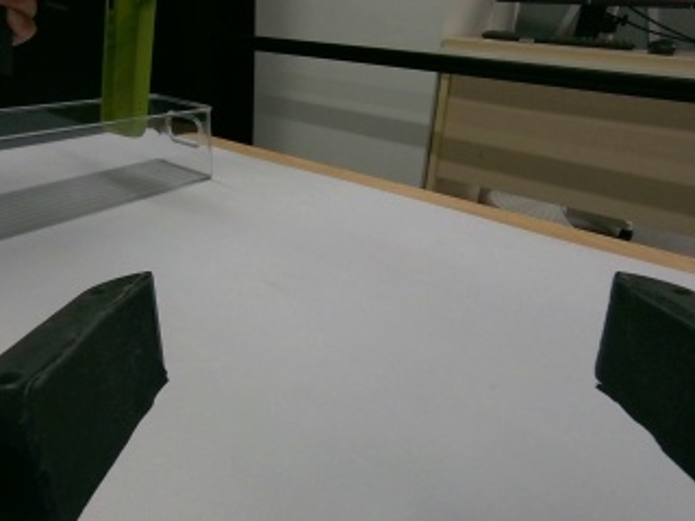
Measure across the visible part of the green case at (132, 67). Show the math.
True size: about 4.4 cm
Endpoints: (102, 65), (152, 69)
Size in pixels = sqrt((152 - 102)^2 + (69 - 65)^2) = 50 px
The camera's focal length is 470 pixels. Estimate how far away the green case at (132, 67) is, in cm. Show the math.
Distance = focal length * true size / size in pixels = 470 * 4.4 / 50 = 41.4 cm
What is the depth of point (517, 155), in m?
1.433
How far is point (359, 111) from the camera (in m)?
1.633
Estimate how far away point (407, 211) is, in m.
0.450
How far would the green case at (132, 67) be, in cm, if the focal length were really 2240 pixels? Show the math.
Distance = focal length * true size / size in pixels = 2240 * 4.4 / 50 = 197.1 cm
